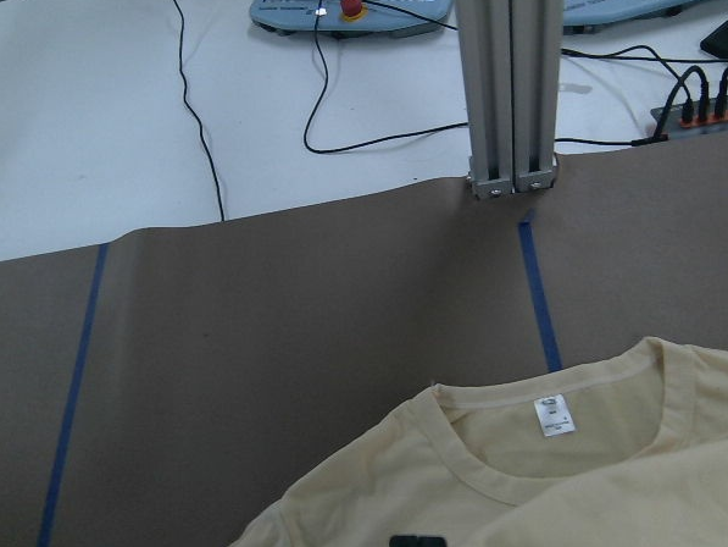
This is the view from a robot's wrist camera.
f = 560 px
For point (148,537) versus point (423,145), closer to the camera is point (148,537).
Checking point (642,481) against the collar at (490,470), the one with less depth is point (642,481).
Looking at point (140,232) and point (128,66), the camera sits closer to point (140,232).
